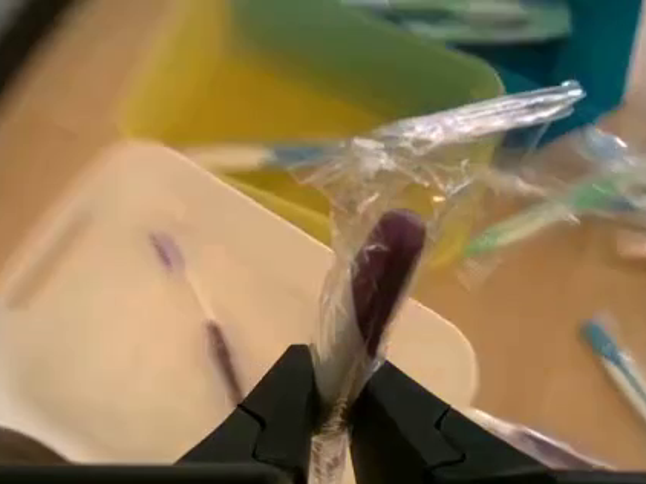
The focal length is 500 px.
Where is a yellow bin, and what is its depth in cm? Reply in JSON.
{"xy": [268, 71], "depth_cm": 32.9}
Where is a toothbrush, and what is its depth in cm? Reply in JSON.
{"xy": [636, 389], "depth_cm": 30.6}
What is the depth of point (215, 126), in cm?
31.5
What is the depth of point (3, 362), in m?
0.26
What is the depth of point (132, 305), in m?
0.28
